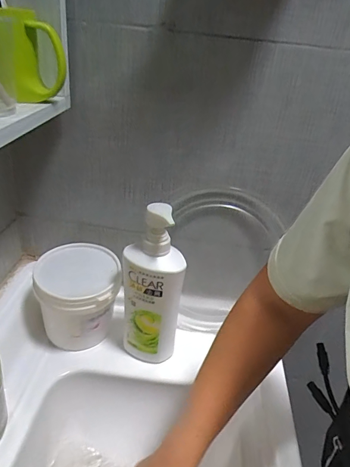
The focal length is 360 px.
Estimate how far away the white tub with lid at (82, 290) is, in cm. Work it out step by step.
Edge pixels: (76, 243), (76, 351)
Actual size: about 16.8 cm
Apparent size = 351 - 243 = 108 px
Distance from the camera = focal length * actual size / apparent size = 360 * 16.8 / 108 = 56.0 cm
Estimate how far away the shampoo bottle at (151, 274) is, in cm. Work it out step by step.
Edge pixels: (154, 202), (154, 363)
Actual size: about 22.7 cm
Apparent size = 363 - 202 = 161 px
Distance from the camera = focal length * actual size / apparent size = 360 * 22.7 / 161 = 50.8 cm
